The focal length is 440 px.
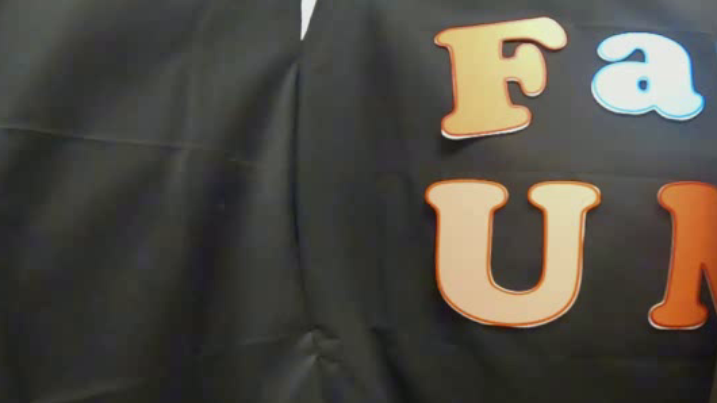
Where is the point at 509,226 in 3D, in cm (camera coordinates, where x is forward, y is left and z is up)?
(77.2, -28.0, -5.0)

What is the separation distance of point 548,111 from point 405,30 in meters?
0.407

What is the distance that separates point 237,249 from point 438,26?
2.259ft

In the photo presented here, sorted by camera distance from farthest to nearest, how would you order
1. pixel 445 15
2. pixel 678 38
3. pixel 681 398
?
pixel 445 15
pixel 678 38
pixel 681 398

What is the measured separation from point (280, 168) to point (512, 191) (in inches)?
19.03

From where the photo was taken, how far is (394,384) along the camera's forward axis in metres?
0.847

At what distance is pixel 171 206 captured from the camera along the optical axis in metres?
0.683

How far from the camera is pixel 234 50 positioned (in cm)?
85.8

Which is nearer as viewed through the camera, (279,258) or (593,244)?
(593,244)

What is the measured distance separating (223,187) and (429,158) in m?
0.407

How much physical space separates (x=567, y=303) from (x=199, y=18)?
96.2 centimetres

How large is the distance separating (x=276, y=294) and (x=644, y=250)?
71.0 cm

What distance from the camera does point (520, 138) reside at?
2.598 ft

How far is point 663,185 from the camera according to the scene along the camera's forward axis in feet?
2.140

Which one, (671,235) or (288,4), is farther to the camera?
(288,4)

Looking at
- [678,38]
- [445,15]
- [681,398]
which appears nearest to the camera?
[681,398]

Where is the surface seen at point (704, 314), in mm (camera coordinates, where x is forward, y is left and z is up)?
(559, -602, -214)

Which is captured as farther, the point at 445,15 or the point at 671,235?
the point at 445,15

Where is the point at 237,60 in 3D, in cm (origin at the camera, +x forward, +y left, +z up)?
(86.3, 27.4, 34.2)

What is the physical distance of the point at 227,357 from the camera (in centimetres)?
70.4

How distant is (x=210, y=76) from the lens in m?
0.795

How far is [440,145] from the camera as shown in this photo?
86.2 centimetres

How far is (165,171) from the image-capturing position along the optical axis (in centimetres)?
68.4
